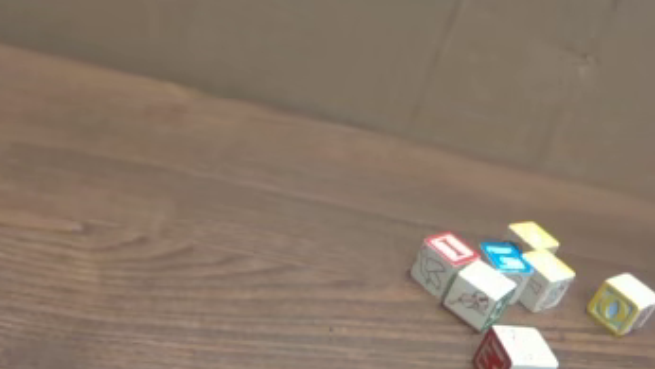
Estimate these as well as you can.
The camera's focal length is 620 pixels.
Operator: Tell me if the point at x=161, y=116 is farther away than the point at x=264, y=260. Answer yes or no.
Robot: yes
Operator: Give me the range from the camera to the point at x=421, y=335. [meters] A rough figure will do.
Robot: 0.38 metres or so.
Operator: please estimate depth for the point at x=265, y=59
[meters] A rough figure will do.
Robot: It's roughly 0.60 metres from the lens.
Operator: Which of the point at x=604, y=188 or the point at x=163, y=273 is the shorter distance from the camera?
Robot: The point at x=163, y=273 is closer to the camera.
